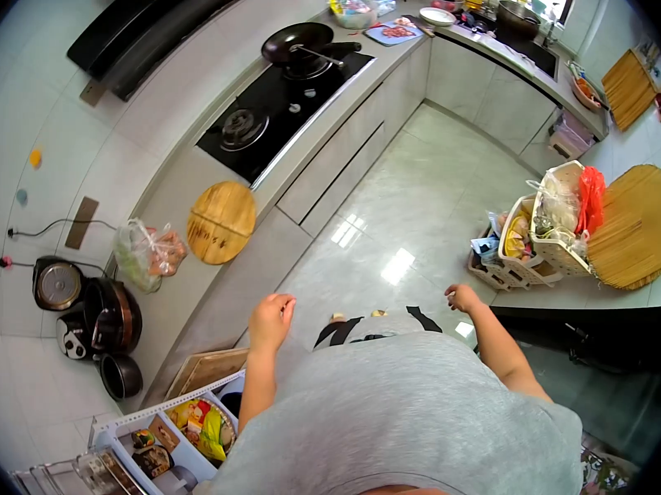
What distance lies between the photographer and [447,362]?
24.1 centimetres

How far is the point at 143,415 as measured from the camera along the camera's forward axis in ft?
1.970

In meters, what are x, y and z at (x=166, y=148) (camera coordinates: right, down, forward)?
(-0.733, -0.445, 0.905)

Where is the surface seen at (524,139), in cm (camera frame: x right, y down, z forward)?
(122.1, -67.1, 113.6)

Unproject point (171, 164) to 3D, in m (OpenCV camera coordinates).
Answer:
(-0.729, -0.381, 0.953)

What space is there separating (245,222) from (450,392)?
754 mm

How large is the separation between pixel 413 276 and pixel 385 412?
1333mm

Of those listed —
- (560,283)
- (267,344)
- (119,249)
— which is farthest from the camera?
(119,249)

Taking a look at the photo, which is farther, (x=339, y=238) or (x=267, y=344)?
(x=339, y=238)

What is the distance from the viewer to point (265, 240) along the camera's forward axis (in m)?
0.993

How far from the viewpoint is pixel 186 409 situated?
0.929m

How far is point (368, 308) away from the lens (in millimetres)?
1435

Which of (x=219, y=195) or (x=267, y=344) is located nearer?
(x=267, y=344)

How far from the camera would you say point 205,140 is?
961 mm

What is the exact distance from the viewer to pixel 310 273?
1608mm

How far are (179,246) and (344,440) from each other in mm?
893

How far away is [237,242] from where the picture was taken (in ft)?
2.621

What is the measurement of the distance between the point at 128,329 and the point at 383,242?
1.423 meters

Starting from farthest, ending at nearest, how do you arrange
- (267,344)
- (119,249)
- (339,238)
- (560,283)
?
1. (339,238)
2. (119,249)
3. (560,283)
4. (267,344)

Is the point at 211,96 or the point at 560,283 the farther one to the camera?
the point at 211,96

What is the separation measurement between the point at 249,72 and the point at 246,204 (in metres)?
0.714

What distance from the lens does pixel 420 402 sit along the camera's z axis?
20.1 cm

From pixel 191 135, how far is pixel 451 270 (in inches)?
62.37
